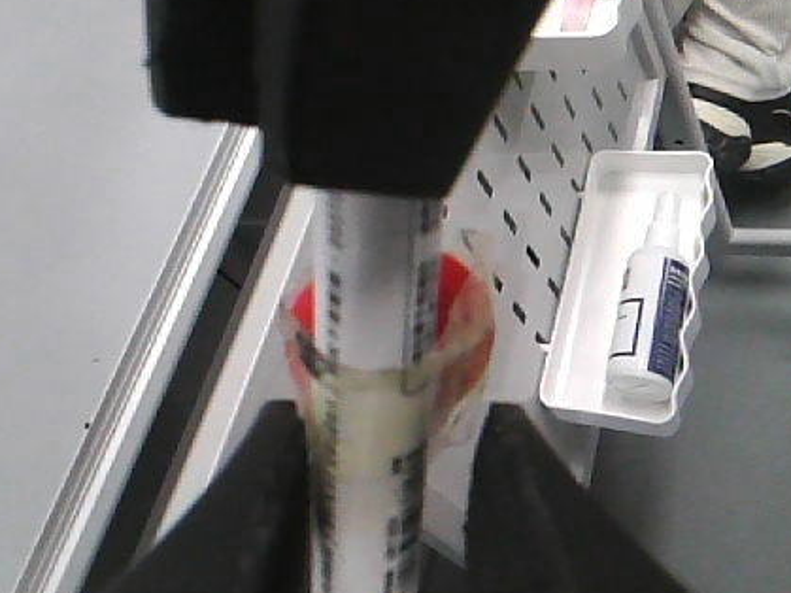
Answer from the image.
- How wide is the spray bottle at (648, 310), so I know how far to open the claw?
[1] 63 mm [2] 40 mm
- [2] 40 mm
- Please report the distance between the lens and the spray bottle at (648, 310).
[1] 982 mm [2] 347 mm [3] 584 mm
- [3] 584 mm
